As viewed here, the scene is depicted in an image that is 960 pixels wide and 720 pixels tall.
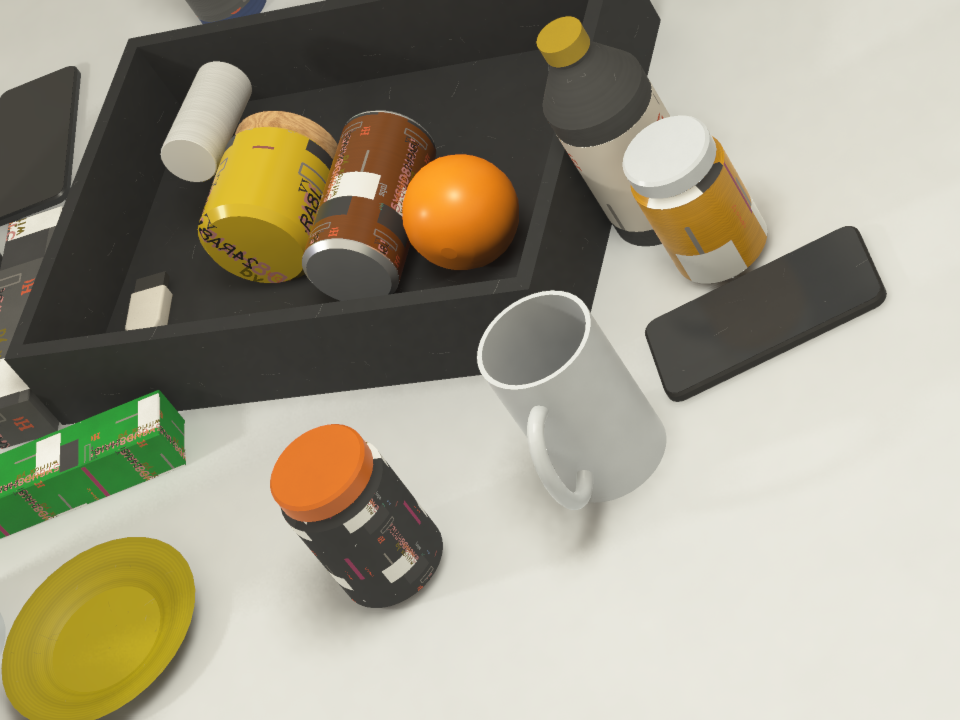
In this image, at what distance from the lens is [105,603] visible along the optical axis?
1.833 m

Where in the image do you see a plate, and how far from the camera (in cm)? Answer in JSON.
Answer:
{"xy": [98, 630], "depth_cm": 182.0}

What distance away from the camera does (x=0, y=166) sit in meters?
2.183

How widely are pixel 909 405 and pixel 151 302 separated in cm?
59.1

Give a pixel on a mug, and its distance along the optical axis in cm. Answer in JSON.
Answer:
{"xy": [574, 406], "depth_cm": 164.0}

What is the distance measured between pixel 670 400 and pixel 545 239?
12.9 cm

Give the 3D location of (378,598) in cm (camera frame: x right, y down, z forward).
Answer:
(-6.1, 14.4, 171.2)

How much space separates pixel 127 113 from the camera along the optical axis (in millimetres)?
2062

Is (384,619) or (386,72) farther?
(386,72)

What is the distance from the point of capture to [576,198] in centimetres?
180.8

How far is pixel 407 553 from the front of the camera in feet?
5.567

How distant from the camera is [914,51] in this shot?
1826 mm

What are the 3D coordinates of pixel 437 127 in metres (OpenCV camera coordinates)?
(-0.030, -0.163, 1.987)

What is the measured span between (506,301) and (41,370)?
0.360 metres

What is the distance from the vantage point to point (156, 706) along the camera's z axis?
1.760 metres

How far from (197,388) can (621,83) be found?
369 mm

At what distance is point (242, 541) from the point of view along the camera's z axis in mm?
1818

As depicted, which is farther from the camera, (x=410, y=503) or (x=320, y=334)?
(x=320, y=334)

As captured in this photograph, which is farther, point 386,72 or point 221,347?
point 386,72
